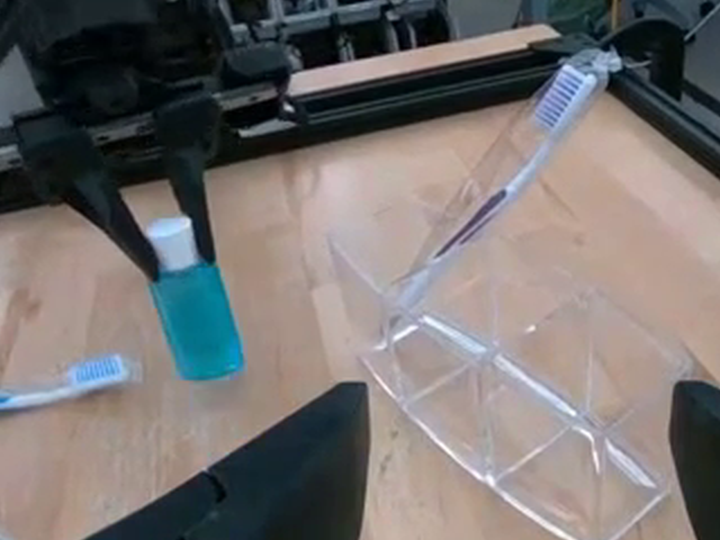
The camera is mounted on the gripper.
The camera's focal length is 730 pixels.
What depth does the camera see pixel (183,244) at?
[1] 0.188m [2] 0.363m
[2]
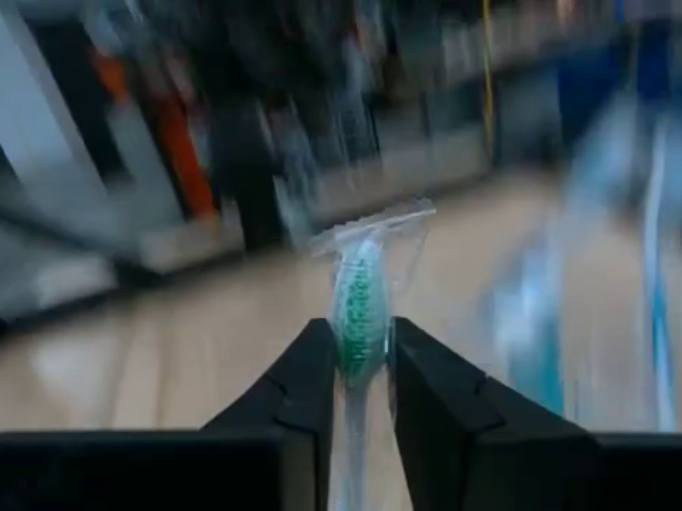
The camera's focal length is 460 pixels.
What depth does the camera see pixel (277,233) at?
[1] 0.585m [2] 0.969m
[1]
